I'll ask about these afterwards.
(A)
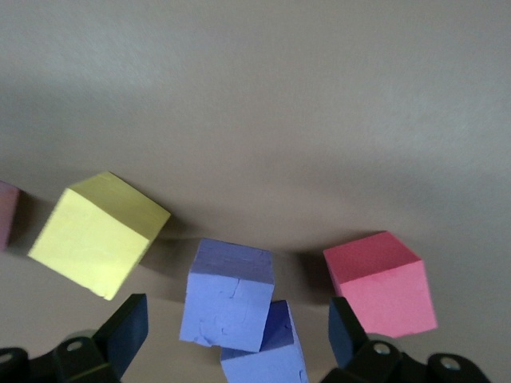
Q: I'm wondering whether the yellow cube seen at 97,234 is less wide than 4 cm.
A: Nope
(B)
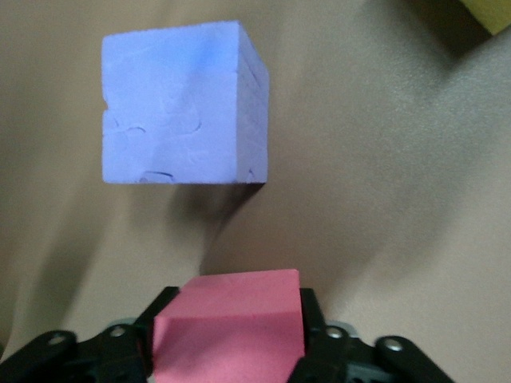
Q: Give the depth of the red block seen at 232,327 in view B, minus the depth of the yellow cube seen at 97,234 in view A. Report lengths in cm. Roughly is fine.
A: -10
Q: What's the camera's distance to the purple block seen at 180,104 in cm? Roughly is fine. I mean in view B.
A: 12
